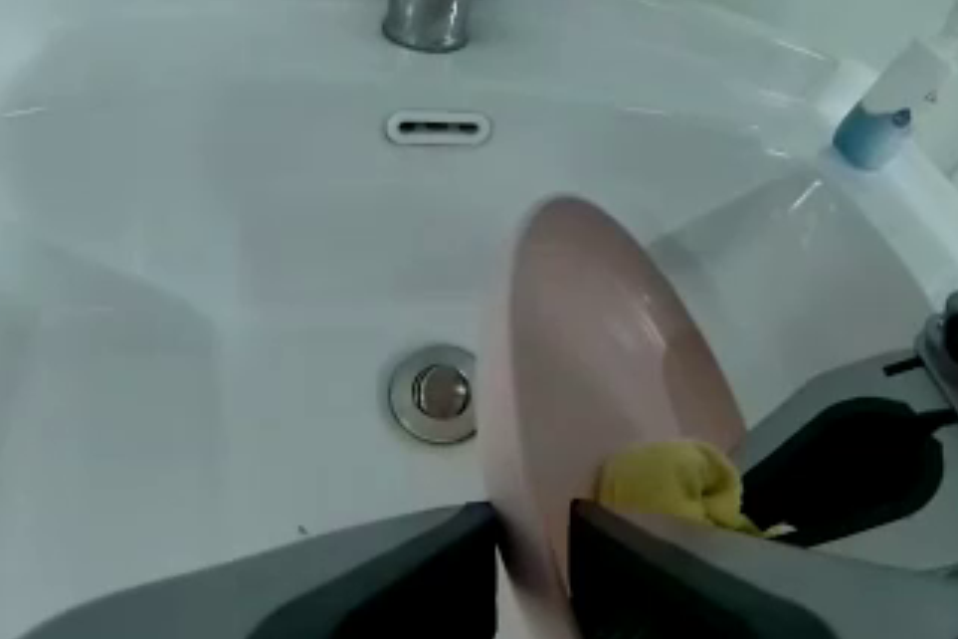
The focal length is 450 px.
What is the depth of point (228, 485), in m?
0.20
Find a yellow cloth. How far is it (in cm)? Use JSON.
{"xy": [681, 479], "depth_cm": 14.1}
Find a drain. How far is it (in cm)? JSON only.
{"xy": [431, 389], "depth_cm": 26.2}
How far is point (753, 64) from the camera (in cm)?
33.7
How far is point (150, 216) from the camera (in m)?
0.20
